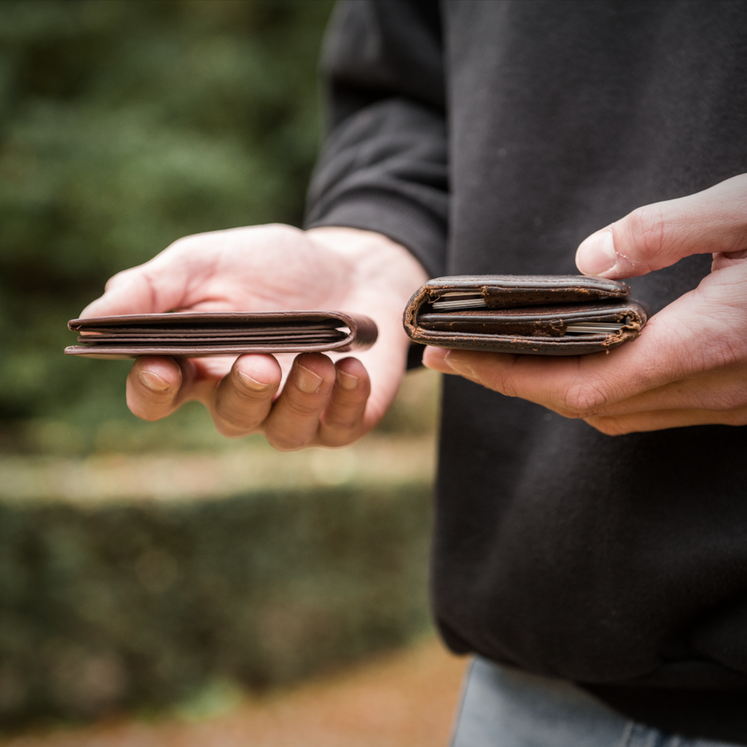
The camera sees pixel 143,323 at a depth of 32.5 cm.
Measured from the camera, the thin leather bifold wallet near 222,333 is 32.5 cm away.
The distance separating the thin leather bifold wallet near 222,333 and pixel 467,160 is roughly 13.3 cm.
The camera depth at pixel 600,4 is 36.1 cm.
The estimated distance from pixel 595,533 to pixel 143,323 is 17.5 cm.
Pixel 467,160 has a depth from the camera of 39.1 cm.
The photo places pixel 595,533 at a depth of 34.7 cm.
